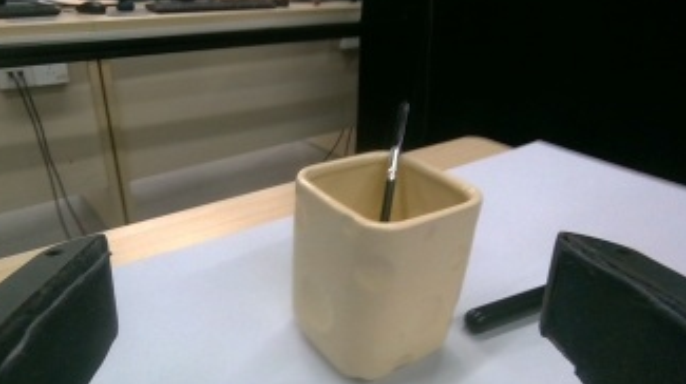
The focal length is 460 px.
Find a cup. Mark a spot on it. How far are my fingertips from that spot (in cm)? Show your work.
Where the fingertips would meet: pixel (320, 252), depth ≈ 11.4 cm
Cup: pixel (378, 269), depth ≈ 21.9 cm
Forward = object depth − fingertip depth = 21.9 − 11.4 = 10.5 cm
Right of the fingertips ≈ 3.7 cm
Down from the fingertips ≈ 1.5 cm
Total distance = √(forward² + right² + down²) = √(10.5² + 3.7² + 1.5²) = 11.2 cm
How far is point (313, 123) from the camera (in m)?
1.851
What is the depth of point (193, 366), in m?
0.276
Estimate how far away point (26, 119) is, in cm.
122.0
